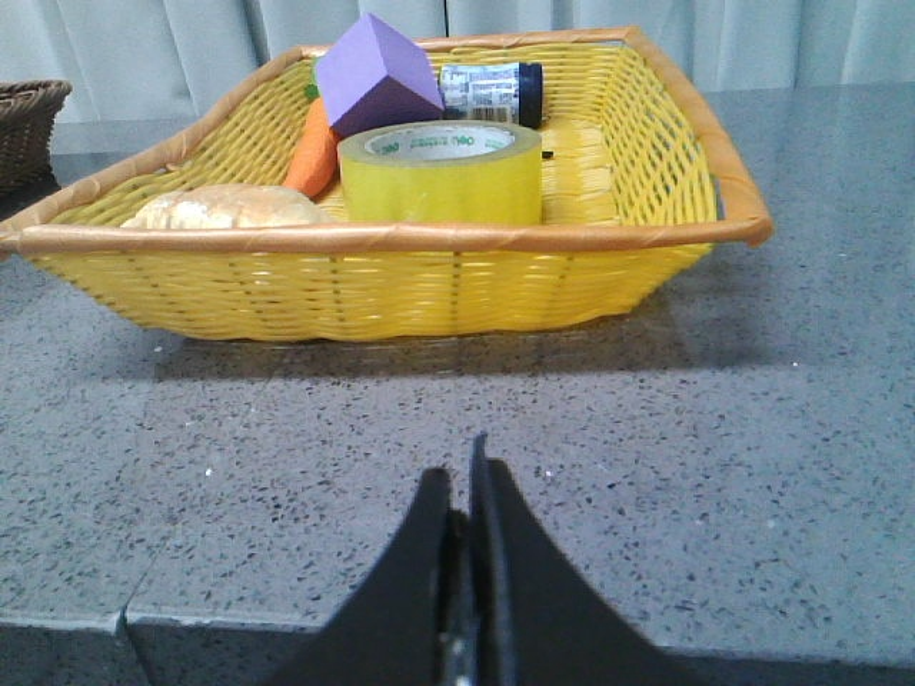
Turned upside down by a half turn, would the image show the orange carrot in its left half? no
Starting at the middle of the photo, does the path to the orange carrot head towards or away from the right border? away from
